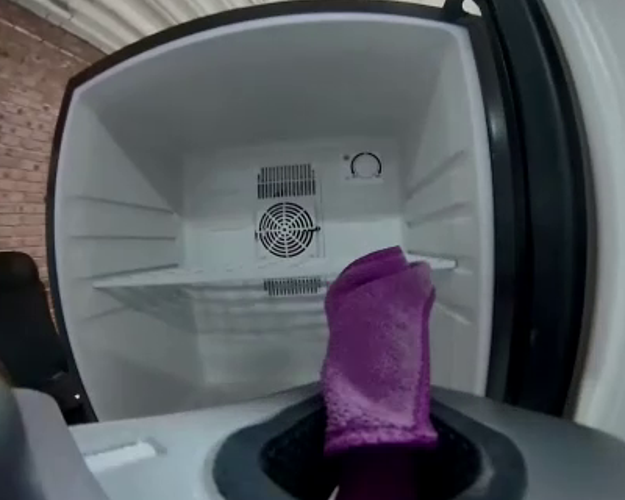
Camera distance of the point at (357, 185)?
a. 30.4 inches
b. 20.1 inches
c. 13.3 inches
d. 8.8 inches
c
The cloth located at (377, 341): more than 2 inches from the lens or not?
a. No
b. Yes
b
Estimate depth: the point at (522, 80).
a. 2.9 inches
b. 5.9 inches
a
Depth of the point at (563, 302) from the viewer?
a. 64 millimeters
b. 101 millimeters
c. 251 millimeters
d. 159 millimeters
a
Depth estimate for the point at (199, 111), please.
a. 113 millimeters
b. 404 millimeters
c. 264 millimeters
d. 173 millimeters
c
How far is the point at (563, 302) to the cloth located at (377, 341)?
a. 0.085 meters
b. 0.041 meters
a
